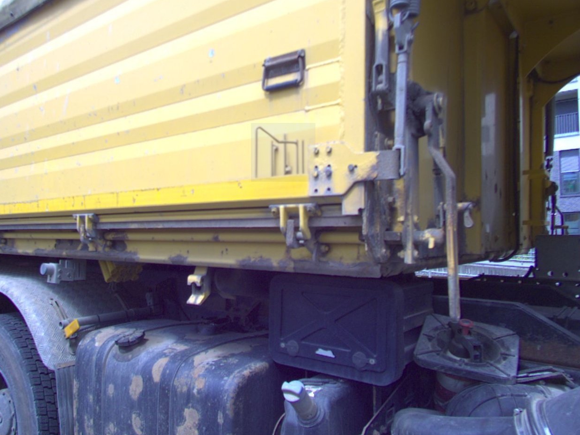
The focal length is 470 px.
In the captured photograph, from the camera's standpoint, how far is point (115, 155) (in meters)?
1.85

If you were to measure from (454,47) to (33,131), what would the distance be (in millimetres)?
1418

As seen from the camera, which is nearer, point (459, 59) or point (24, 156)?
point (459, 59)

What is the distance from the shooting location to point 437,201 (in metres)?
1.29

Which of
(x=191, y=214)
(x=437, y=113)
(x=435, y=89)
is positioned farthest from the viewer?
(x=191, y=214)

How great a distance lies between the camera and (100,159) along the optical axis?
184cm

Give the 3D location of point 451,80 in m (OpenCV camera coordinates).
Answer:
(0.42, -0.35, 1.33)

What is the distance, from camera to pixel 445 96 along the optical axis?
53.0 inches

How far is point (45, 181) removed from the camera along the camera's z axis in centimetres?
166

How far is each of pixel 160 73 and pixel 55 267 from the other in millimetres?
1745

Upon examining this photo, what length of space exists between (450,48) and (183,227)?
93 centimetres

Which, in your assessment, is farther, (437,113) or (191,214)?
(191,214)

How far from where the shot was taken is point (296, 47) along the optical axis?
1233mm

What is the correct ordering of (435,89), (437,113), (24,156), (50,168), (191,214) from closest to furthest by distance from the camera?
(437,113), (435,89), (191,214), (50,168), (24,156)

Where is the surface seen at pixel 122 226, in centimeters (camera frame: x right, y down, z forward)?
(-57, 3, 153)

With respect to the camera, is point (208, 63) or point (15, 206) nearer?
point (208, 63)

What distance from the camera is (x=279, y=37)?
3.63 feet

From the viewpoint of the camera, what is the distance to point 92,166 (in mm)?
1808

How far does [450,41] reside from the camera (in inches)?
53.9

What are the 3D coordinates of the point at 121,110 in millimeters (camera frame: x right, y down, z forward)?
(-683, -424, 1827)

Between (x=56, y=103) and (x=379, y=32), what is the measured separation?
3.58 feet

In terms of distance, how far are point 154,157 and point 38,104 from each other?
47cm

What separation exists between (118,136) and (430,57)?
1154mm
